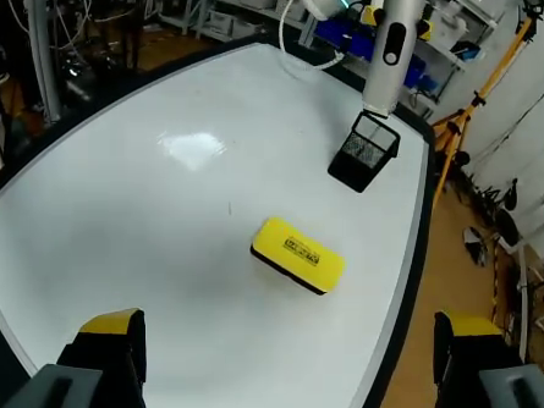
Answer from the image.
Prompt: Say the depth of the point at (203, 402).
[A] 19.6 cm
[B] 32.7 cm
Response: [A]

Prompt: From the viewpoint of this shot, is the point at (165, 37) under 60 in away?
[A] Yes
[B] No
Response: [B]

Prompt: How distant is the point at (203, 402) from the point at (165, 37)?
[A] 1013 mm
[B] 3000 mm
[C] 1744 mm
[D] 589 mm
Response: [B]

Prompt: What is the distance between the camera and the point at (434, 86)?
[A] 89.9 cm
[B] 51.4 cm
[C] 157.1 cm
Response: [C]

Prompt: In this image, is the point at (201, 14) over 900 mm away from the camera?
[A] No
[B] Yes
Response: [B]

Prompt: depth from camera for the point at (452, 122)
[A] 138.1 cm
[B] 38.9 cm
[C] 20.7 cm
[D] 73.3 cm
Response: [A]

